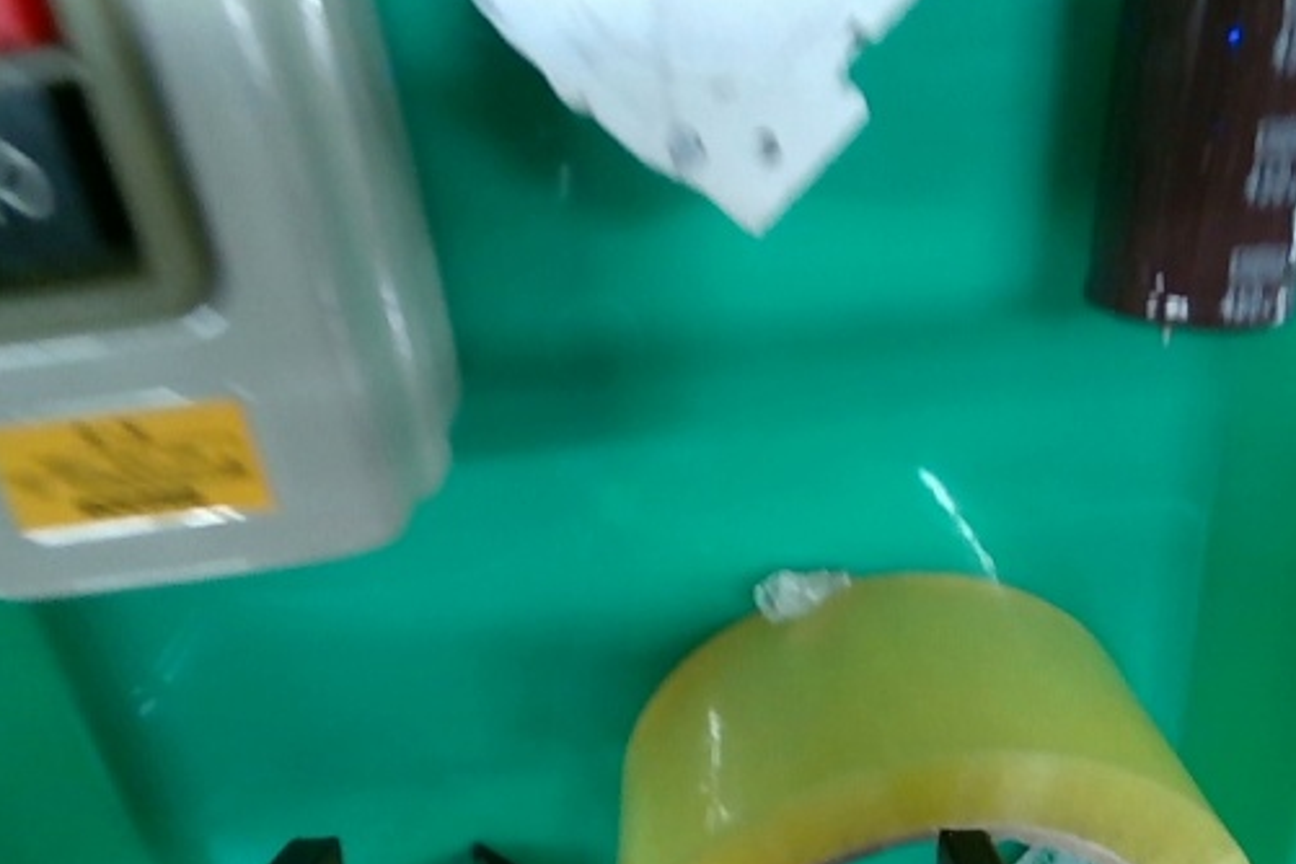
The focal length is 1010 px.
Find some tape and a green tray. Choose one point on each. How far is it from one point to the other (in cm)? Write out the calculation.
Tape: at (922, 707), depth ≈ 15.6 cm
Green tray: at (883, 386), depth ≈ 16.7 cm
Offset in the image plane ≈ 5.1 cm
Depth offset = 16.7 - 15.6 = 1.1 cm
Straight-line distance = sqrt(offset in the image plane^2 + depth offset^2) = sqrt(5.1^2 + 1.1^2) = 5.2 cm
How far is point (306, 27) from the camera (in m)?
0.105
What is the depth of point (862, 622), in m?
0.175
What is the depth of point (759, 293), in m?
0.159
